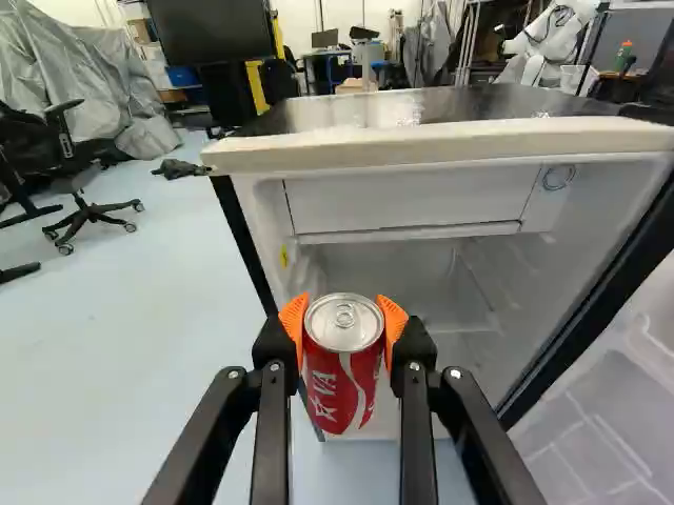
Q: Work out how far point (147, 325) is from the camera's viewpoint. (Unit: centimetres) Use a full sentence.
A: Point (147, 325) lies at roughly 107.5 cm from the camera.
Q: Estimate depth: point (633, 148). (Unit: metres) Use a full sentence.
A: The distance from the camera to point (633, 148) is 0.214 m.
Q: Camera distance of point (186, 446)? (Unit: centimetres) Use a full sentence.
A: Seen from the camera, point (186, 446) lies at a depth of 8.9 cm.
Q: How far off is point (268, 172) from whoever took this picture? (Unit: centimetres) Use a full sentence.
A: Point (268, 172) lies at roughly 24.1 cm from the camera.
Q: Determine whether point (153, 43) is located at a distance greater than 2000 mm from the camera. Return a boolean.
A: true
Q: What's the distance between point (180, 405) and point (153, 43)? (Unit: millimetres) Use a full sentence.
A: distance from point (180, 405) to point (153, 43) is roughly 5401 mm
